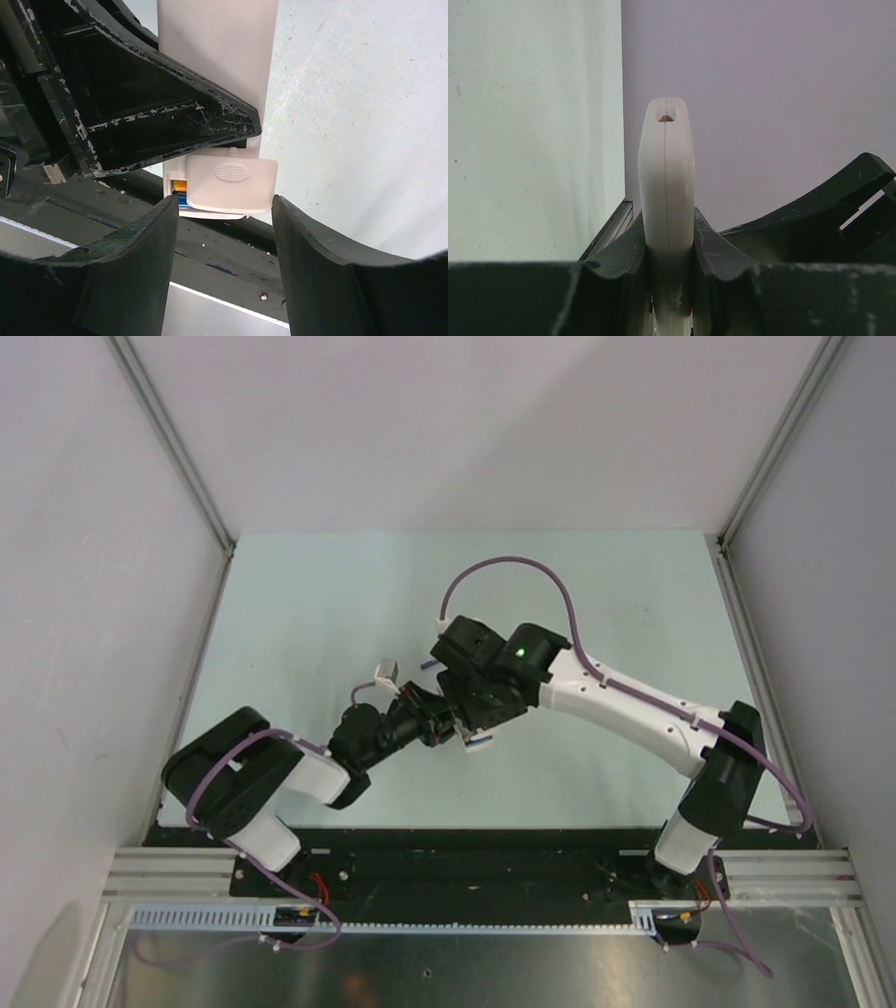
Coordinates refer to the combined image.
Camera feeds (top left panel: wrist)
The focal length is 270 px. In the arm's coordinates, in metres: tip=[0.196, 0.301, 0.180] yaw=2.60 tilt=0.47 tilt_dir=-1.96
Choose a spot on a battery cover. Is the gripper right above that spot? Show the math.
Battery cover: at (231, 183)
Spot straight below the gripper: (226, 194)
Gap right in the picture ~ 0.003 m
Gap up in the picture ~ 0.007 m
Picture right, in the arm's axes = (cos(yaw), sin(yaw)) = (cos(2.60), sin(2.60)) = (-0.857, 0.516)
Picture up, in the arm's axes = (-sin(yaw), cos(yaw)) = (-0.516, -0.857)
Move = gap right * picture right + gap up * picture up = 0.003 * (-0.857, 0.516) + 0.007 * (-0.516, -0.857) = (-0.006, -0.004) m
Goal = tip + move = (0.196, 0.301) + (-0.006, -0.004) = (0.190, 0.297) m
Length of the move = sqrt((-0.006)**2 + (-0.004)**2) = 0.007 m
Lined up (within 0.02 m)? 0.007 < 0.02, so yes
